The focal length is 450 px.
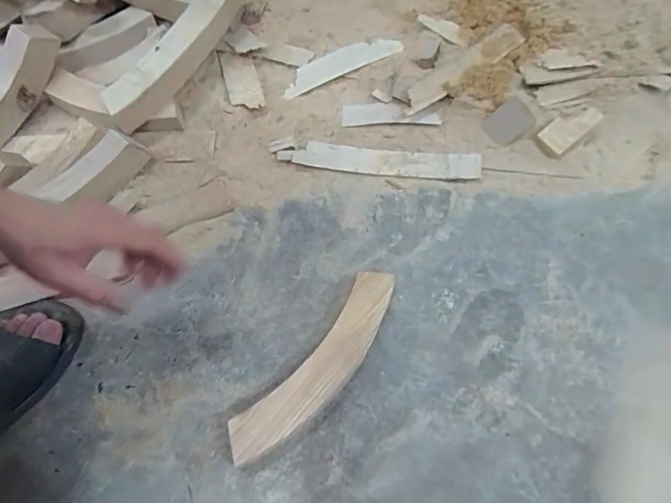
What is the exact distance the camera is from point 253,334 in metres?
0.538

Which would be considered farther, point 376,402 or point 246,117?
point 246,117

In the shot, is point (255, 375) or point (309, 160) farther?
point (309, 160)

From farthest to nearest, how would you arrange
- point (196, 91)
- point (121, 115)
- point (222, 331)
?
point (196, 91) > point (121, 115) > point (222, 331)

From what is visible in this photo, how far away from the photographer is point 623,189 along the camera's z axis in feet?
2.088

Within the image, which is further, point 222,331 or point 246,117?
point 246,117

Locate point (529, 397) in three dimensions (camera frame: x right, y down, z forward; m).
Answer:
(0.216, 0.164, 0.517)

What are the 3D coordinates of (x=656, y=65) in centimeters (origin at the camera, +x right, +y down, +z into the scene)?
(45.2, -26.2, 66.3)

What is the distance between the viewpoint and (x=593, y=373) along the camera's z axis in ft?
1.744

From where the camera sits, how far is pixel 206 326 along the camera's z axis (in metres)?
0.544

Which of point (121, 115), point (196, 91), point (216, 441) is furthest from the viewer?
point (196, 91)

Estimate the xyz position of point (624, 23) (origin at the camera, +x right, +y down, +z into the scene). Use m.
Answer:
(0.404, -0.319, 0.656)

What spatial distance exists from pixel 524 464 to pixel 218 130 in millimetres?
576

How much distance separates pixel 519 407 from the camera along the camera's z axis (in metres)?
0.512

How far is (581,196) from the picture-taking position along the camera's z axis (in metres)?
0.639

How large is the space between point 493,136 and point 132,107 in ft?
1.683

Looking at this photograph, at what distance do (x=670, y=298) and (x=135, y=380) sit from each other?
2.118ft

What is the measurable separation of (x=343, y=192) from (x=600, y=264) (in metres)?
0.340

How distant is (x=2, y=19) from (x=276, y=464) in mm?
806

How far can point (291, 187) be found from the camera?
0.625m

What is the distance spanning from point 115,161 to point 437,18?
53.7 centimetres

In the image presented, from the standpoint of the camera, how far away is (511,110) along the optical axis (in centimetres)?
65.4

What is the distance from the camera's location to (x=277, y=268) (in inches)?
22.84
